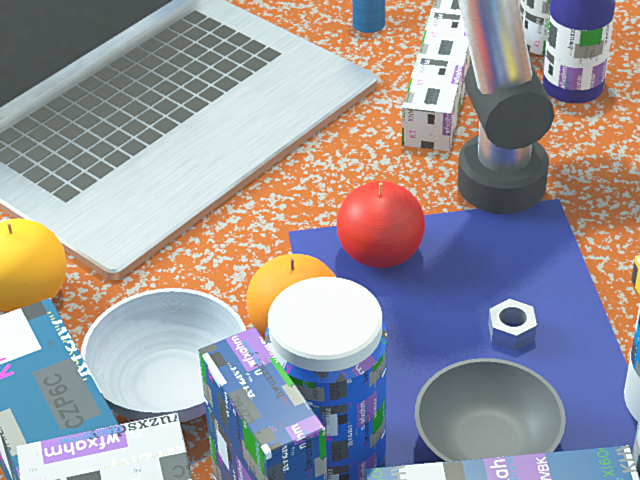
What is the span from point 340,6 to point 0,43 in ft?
1.094

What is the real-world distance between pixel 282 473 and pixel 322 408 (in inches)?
4.19

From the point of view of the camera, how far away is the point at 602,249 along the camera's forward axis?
1135mm

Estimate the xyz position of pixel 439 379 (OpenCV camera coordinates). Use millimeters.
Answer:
(83, 97, 1001)

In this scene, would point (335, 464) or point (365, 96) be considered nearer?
point (335, 464)

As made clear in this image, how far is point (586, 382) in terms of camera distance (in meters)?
1.032

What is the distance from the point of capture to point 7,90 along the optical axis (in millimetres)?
1258

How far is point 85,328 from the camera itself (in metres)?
1.087

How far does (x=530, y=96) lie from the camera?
1088mm

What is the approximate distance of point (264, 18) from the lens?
54.29 inches

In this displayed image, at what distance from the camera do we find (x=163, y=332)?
1.065 meters

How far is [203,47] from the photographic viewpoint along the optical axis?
132.5 cm

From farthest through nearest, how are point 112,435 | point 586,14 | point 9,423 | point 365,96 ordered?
point 365,96 > point 586,14 > point 9,423 > point 112,435

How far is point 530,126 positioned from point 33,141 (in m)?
0.426

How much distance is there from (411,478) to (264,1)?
0.632 meters

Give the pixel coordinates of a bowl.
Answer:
(488,411)

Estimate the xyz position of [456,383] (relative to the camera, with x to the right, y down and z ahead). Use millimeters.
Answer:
(96, 101, 1009)

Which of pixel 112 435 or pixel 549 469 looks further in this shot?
pixel 549 469
